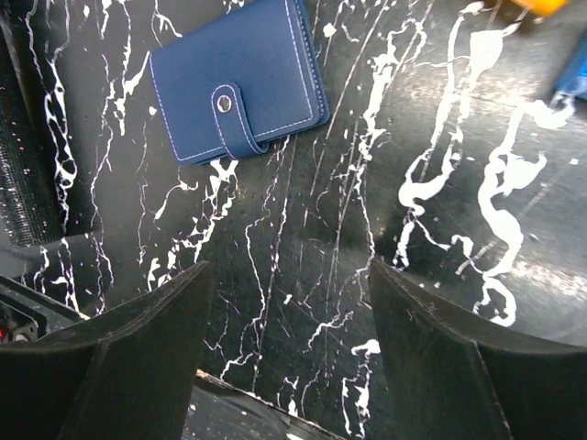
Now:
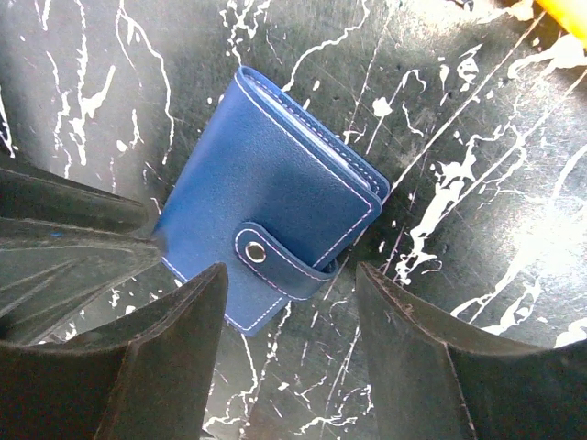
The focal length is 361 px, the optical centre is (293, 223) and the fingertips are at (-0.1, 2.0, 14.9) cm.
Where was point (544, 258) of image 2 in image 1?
[456, 107]
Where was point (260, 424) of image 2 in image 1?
[271, 353]
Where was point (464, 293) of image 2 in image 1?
[411, 154]
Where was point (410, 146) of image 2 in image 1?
[351, 51]
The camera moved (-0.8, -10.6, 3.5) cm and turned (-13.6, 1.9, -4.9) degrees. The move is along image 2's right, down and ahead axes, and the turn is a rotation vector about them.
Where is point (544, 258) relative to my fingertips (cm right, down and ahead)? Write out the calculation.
Match in image 1: (456, 107)
Lens distortion: small
Corrected for the turn = (456, 107) rotated by (13.6, -1.9, 4.9) degrees = (473, 22)
Disparity in y = 22 − 258 = -236 px
Pixels from centre = 22 − 223 = -201 px
Depth = (focal length × move down − pixels from centre × move ahead) ÷ disparity = (361 × (-10.6) − (-201) × 3.5) ÷ (-236) = (-3826.6 − (-703.5)) ÷ (-236) = -3123.1 ÷ (-236) = 13.2 cm
Right of the camera ≈ 9.3 cm
Down from the camera ≈ 1.3 cm
Offset = (right, down, depth) − fingertips = (9.3, 1.3, 13.2) − (-0.1, 2.0, 14.9) = (9.4, -0.7, -1.7) cm
Between the fingers? no
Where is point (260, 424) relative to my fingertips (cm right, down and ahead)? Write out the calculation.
Match in image 1: (271, 353)
Lens distortion: small
Corrected for the turn = (271, 353) rotated by (13.6, -1.9, 4.9) degrees = (253, 260)
Disparity in y = 260 − 424 = -164 px
Pixels from centre = 260 − 223 = 37 px
Depth = (focal length × move down − pixels from centre × move ahead) ÷ disparity = (361 × (-10.6) − 37 × 3.5) ÷ (-164) = (-3826.6 − 129.5) ÷ (-164) = -3956.1 ÷ (-164) = 24.1 cm
Right of the camera ≈ -2.2 cm
Down from the camera ≈ 13.6 cm
Offset = (right, down, depth) − fingertips = (-2.2, 13.6, 24.1) − (-0.1, 2.0, 14.9) = (-2.1, 11.6, 9.2) cm
Between the fingers? no
